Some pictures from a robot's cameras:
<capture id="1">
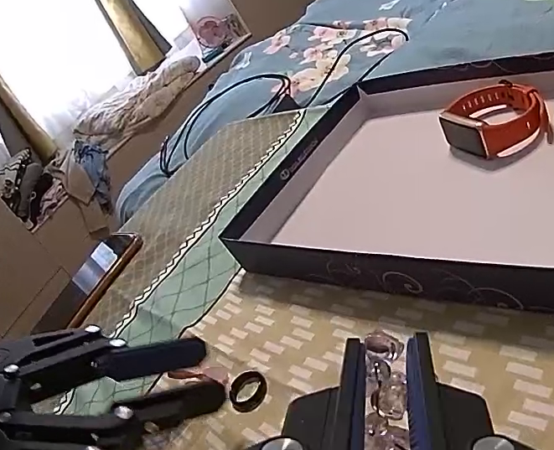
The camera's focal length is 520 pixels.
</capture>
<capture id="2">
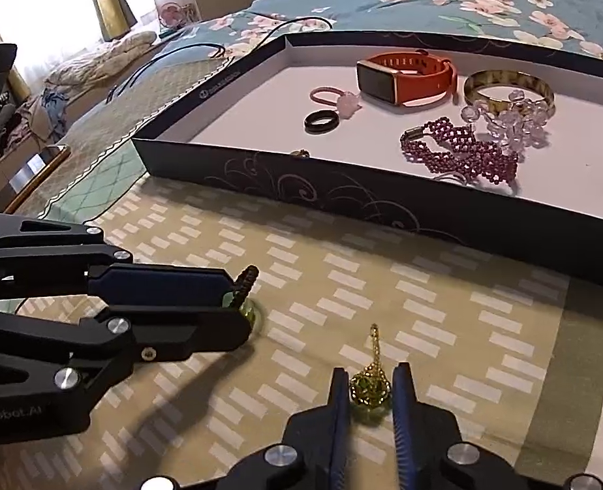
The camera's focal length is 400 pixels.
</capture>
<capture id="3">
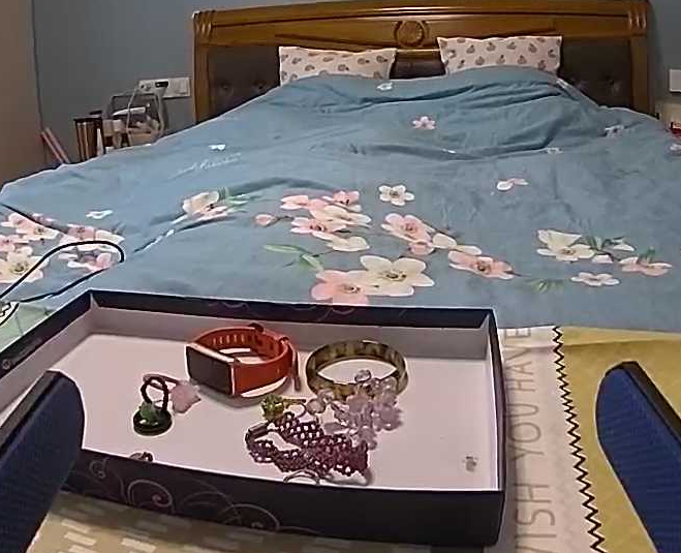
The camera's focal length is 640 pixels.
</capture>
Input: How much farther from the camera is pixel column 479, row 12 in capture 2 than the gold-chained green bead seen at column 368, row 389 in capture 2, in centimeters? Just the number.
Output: 40.0
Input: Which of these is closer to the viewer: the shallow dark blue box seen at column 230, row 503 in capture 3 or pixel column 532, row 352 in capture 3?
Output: shallow dark blue box seen at column 230, row 503 in capture 3
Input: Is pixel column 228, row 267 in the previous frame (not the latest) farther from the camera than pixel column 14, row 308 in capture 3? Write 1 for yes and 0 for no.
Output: 0
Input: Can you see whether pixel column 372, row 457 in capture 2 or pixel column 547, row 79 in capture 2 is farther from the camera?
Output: pixel column 547, row 79 in capture 2
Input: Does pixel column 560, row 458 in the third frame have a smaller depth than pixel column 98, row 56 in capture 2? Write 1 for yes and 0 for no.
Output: 1
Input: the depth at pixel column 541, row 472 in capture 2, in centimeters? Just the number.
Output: 8.7
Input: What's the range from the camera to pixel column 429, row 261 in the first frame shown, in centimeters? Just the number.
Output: 21.4
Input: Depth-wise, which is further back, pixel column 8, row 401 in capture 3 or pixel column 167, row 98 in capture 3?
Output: pixel column 167, row 98 in capture 3
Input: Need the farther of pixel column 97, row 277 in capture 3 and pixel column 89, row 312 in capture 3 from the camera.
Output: pixel column 97, row 277 in capture 3
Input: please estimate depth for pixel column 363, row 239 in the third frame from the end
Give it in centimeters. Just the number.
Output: 30.4
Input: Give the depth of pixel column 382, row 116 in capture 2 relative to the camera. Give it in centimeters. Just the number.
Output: 24.3
